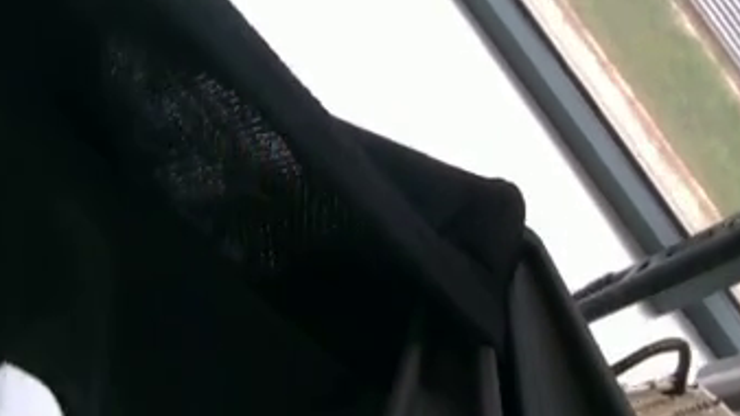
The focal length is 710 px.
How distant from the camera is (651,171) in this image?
141.0cm

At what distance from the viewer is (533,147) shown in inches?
55.26

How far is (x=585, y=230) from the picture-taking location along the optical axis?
1371 mm

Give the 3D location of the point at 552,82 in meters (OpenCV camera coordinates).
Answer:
(0.370, -0.251, 1.423)

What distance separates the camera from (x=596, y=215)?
1.403 m

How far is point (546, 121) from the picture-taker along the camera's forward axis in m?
1.434

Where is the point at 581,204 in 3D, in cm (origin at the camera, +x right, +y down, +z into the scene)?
(42.5, -0.5, 139.6)

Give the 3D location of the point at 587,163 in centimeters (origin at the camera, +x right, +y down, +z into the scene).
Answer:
(44.1, -8.9, 141.1)

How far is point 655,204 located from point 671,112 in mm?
190

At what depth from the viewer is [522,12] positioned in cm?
146.5

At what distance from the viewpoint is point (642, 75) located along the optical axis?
1.347 m

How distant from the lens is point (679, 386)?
2.316ft

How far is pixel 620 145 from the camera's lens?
1.426 m
